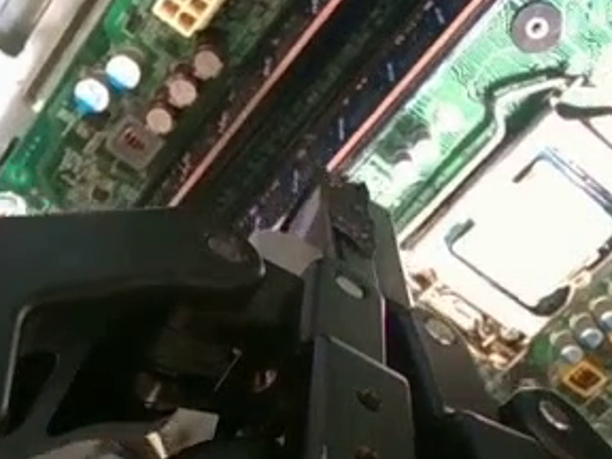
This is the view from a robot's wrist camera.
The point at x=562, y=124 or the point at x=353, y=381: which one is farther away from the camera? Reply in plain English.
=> That would be the point at x=562, y=124.
